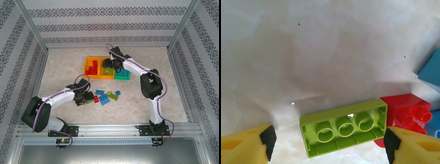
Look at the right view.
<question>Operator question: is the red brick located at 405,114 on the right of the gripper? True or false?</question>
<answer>True.</answer>
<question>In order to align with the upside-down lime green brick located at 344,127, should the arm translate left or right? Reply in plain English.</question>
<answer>With respect to the fingers, the upside-down lime green brick located at 344,127 is located on the right.</answer>
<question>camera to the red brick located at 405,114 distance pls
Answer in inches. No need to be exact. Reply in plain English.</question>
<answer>The red brick located at 405,114 has a depth from the camera of 4 inches.</answer>
